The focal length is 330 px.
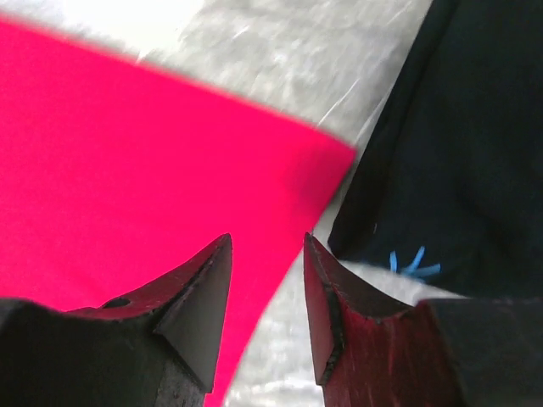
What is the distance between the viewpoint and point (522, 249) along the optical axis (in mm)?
194

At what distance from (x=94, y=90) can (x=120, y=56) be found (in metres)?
0.02

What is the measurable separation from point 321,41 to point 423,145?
2.88 inches

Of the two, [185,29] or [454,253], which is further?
[454,253]

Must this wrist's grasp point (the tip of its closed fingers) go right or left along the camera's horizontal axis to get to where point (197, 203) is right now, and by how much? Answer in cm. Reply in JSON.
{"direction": "left", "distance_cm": 4.2}

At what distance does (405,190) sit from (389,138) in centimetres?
2.8

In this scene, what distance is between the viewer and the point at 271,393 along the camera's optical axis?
270 mm

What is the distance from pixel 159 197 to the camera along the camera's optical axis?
0.19m

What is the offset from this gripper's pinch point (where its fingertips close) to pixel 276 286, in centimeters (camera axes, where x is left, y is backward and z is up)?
(-0.4, -7.6, -3.9)

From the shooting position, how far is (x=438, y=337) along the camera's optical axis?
1.24 inches

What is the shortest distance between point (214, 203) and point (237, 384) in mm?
158

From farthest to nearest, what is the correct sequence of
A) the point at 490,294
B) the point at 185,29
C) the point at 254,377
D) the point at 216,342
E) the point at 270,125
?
the point at 254,377, the point at 490,294, the point at 270,125, the point at 185,29, the point at 216,342

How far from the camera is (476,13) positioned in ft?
0.48

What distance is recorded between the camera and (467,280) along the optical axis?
0.21 metres

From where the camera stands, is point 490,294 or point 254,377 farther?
point 254,377

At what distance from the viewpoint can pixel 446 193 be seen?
0.595ft

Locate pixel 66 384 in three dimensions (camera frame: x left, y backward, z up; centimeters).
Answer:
(2.7, -4.2, -2.3)

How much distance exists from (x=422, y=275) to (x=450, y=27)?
13.4 centimetres

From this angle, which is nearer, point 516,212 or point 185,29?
point 185,29

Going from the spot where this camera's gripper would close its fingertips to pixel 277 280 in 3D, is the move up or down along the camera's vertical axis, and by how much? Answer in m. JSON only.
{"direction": "down", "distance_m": 0.034}

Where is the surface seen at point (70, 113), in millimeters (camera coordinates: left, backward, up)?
(107, -170, 46)

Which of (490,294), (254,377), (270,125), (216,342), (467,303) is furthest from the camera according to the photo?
(254,377)

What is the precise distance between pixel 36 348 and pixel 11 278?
22.5 centimetres

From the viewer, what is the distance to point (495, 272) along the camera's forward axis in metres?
0.20

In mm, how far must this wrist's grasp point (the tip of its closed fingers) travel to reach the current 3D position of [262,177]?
55

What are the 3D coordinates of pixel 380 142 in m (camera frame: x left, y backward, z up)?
(-0.053, -0.173, 0.031)

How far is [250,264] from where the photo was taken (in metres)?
0.22
